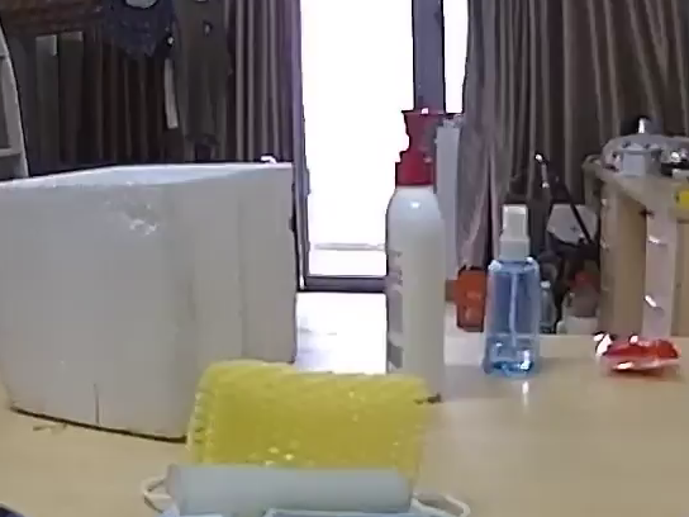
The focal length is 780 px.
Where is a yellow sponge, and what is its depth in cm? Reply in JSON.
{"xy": [314, 418], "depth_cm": 32.6}
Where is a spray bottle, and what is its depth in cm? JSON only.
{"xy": [511, 298], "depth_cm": 57.7}
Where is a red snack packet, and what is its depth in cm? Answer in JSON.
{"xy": [640, 355], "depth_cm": 56.4}
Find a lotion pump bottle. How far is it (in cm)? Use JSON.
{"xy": [416, 273], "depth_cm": 51.7}
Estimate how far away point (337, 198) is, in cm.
407.0
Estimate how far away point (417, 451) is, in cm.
35.5
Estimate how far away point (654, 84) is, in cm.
345.4
